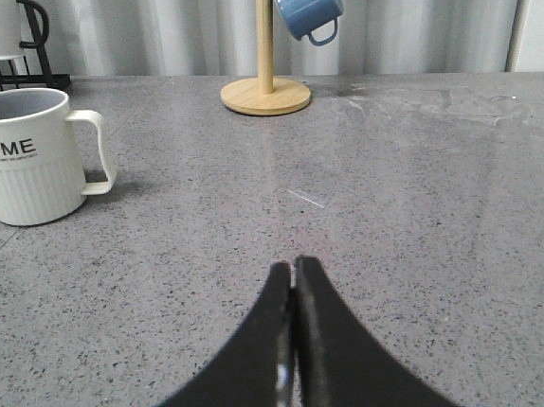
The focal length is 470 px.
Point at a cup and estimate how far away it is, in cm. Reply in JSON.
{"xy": [33, 156], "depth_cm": 36.8}
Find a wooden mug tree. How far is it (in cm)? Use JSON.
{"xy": [265, 94], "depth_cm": 64.9}
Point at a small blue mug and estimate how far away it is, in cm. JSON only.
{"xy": [307, 2], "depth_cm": 56.4}
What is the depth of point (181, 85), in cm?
73.6
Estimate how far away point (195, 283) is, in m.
0.329
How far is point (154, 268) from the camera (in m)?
0.344
